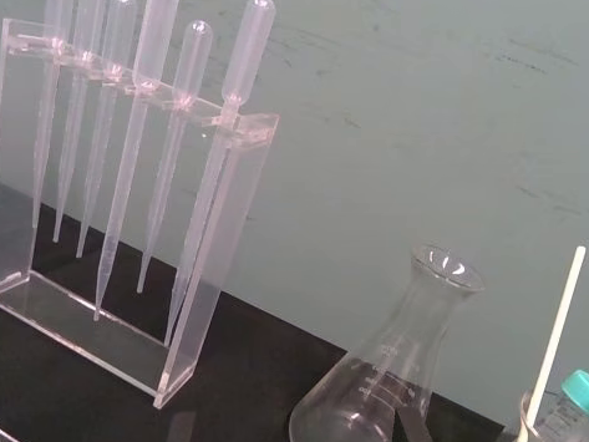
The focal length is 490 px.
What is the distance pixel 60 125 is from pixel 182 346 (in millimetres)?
606

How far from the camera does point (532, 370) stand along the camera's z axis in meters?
0.65

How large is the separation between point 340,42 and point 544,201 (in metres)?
0.31

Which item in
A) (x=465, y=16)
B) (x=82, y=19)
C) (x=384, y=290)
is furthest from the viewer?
(x=384, y=290)

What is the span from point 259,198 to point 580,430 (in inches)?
20.17

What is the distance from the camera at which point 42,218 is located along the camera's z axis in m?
0.45

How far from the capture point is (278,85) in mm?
655

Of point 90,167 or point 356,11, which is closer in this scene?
point 90,167

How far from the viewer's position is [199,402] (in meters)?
0.31

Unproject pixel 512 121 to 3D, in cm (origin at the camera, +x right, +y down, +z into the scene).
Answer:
(25.0, -11.4, 58.7)

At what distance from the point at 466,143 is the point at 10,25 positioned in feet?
1.63

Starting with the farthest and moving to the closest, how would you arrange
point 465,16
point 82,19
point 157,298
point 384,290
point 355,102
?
point 384,290 > point 355,102 > point 465,16 > point 157,298 > point 82,19

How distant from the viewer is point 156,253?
74.6cm

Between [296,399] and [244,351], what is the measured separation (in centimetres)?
5.7

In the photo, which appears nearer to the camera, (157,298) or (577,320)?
(157,298)

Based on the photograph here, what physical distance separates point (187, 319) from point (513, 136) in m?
0.48

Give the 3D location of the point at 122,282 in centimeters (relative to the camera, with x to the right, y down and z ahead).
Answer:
(-14.7, 5.2, 40.9)

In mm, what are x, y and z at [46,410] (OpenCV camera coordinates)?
(-142, 109, 265)

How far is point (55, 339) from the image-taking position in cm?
31.7

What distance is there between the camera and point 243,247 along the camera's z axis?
2.392 ft

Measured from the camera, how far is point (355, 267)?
0.68m

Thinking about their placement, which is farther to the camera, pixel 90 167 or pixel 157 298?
pixel 157 298

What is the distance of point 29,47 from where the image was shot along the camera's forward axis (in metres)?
0.27
